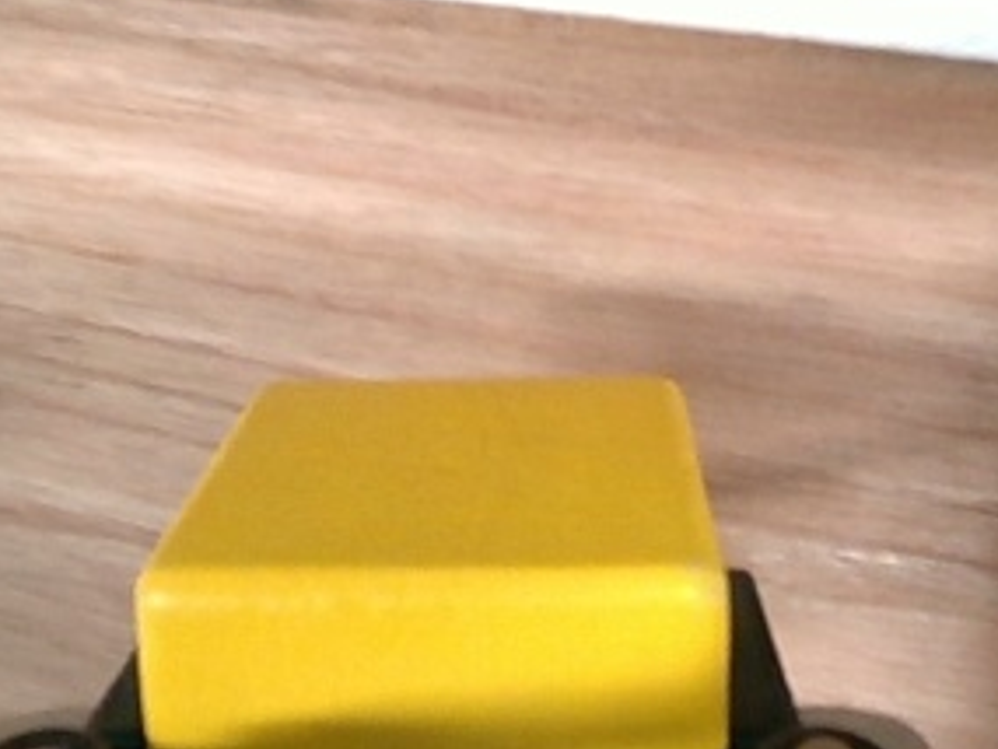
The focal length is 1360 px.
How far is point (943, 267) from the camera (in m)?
0.203
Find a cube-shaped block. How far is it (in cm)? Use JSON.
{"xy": [435, 603], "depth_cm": 10.9}
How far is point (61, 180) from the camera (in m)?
0.218
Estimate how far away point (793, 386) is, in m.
0.211
